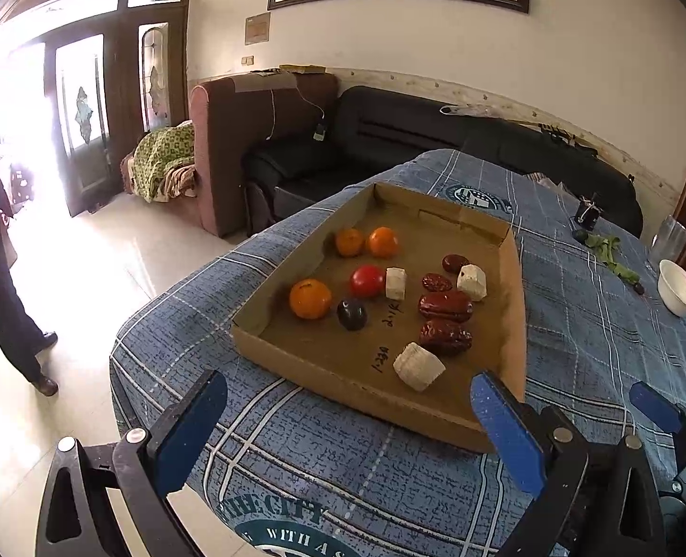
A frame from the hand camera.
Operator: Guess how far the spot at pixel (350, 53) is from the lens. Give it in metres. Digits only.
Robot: 1.52
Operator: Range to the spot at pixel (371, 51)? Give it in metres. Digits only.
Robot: 1.45
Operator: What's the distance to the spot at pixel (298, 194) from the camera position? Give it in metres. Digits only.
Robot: 1.27
